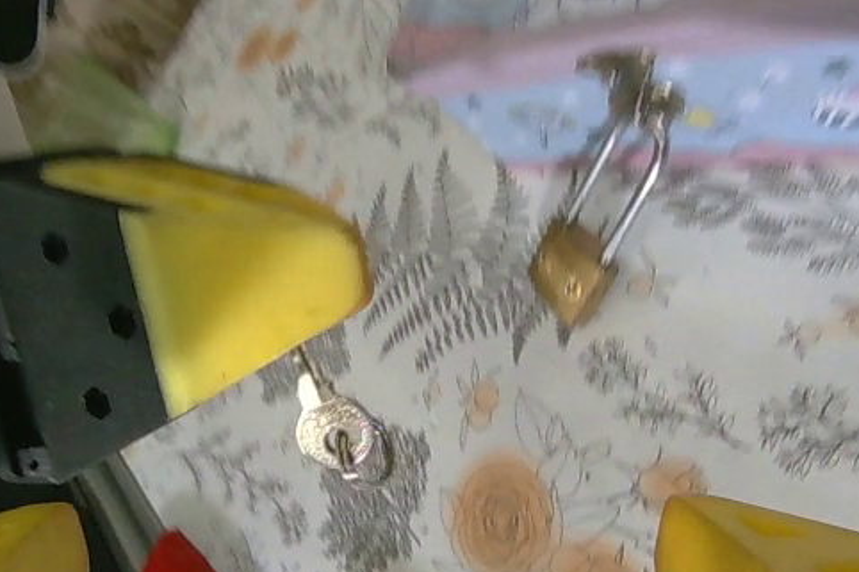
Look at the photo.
If you were moving the brass padlock instead, would you move it left or right, as the camera sees it, to put it dead centre?
left

To swap the brass padlock and the small key located at (341, 433), which way should someone at the camera slide the brass padlock, left or right?
left

